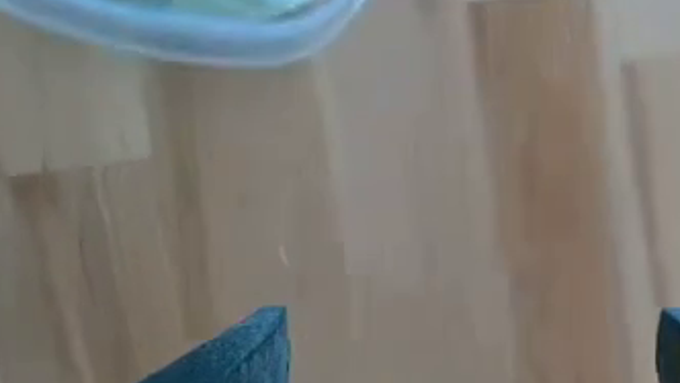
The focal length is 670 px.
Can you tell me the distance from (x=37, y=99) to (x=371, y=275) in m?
0.09

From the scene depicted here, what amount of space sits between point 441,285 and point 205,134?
0.07 m

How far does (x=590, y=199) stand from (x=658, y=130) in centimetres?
3.0

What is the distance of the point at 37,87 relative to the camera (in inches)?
6.82

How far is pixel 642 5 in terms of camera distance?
188 millimetres

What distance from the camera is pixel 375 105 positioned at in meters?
0.18

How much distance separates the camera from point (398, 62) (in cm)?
18.1

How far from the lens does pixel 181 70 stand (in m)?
0.18

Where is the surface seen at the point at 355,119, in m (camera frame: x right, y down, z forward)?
(0.005, -0.019, 0.180)

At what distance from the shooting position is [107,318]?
0.17 metres

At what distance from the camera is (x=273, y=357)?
3.78 inches

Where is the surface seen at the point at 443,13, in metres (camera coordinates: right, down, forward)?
(0.029, -0.049, 0.183)

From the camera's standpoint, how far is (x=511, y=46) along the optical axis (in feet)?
0.60

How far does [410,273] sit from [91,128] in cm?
8.9

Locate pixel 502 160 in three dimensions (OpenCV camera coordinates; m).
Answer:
(0.046, -0.009, 0.182)

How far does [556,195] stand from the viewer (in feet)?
0.60

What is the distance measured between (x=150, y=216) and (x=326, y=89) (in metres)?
0.06

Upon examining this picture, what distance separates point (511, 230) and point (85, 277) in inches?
4.39
